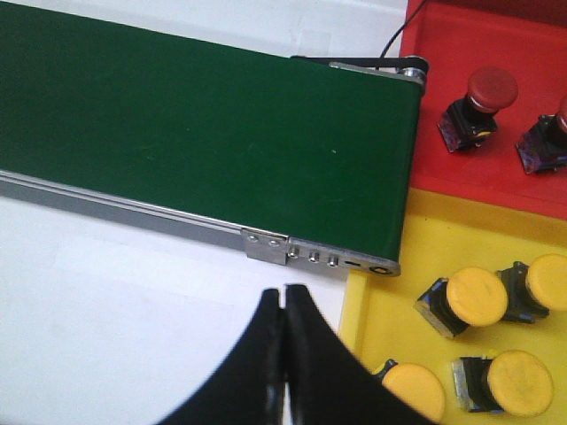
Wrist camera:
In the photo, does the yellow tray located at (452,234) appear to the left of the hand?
No
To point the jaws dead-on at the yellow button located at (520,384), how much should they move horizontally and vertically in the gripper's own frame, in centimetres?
You'd move 13.9 centimetres right and 12.3 centimetres down.
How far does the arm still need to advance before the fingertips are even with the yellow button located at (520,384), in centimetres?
11.0 centimetres along the approach axis.
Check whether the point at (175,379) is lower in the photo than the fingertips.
Yes.
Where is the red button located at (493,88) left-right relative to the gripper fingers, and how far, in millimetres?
158 millimetres right, more or less.
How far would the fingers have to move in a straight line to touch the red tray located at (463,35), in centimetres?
Roughly 43.6 centimetres.
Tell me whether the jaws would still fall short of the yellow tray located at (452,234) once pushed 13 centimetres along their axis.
Yes
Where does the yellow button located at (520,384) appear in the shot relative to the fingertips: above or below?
In the shot, the yellow button located at (520,384) is below the fingertips.
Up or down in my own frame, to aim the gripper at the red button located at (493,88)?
It's up in the gripper's frame.
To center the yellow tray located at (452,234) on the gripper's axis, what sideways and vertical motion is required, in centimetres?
It's 14.1 centimetres right and 8.5 centimetres down.
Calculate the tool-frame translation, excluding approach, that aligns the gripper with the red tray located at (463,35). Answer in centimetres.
The gripper should go 18.3 centimetres right and 7.3 centimetres up.
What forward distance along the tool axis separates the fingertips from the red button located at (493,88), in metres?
Looks like 0.250 metres.
